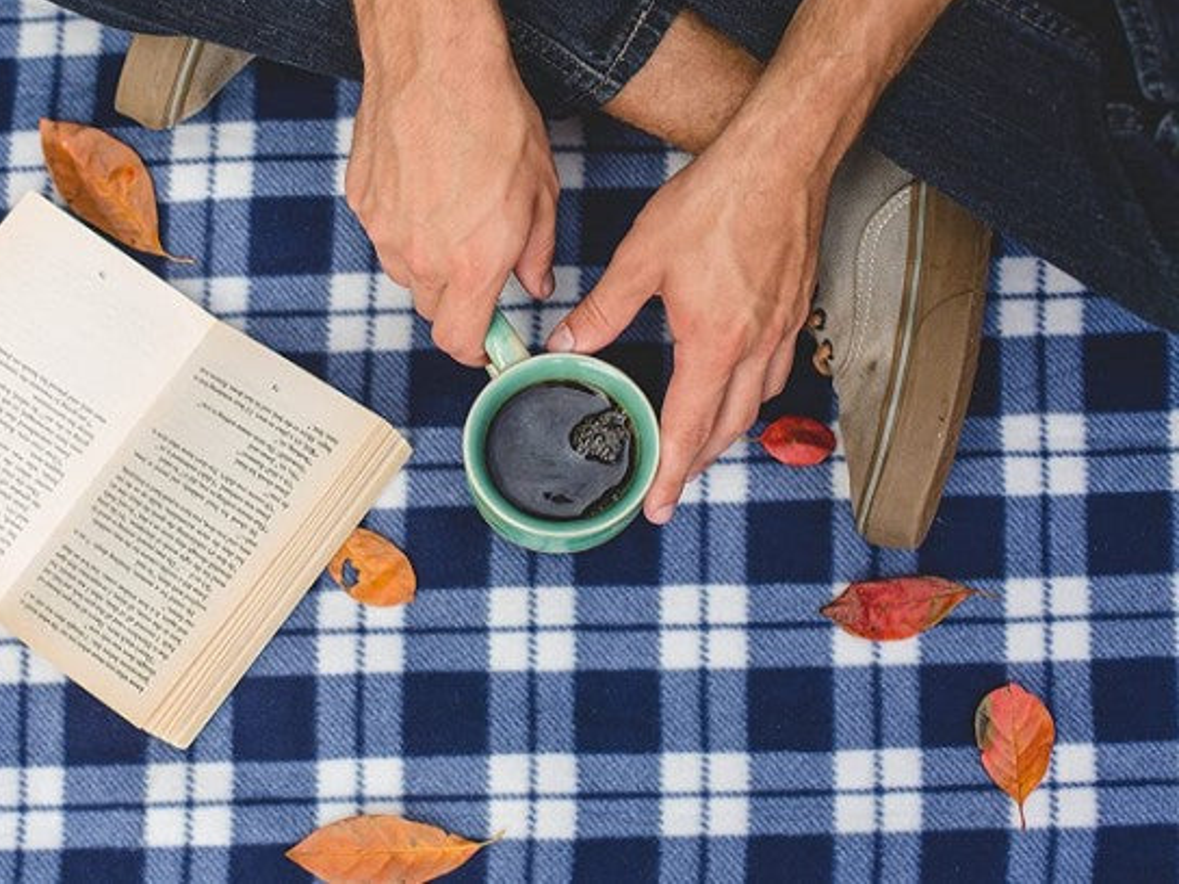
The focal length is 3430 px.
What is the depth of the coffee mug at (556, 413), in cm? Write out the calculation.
Edges: (499, 310), (501, 538)
Physical size across the line of sight ≈ 10.2 cm
Apparent size = √((501 − 499)² + (538 − 310)²) = 228 px
Depth = focal length × physical size ÷ apparent size = 3430 × 10.2 ÷ 228 = 153.4 cm
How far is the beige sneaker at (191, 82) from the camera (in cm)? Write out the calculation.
Edges: (122, 64), (249, 64)
Physical size across the line of sight ≈ 6.1 cm
Apparent size = 249 − 122 = 127 px
Depth = focal length × physical size ÷ apparent size = 3430 × 6.1 ÷ 127 = 164.7 cm
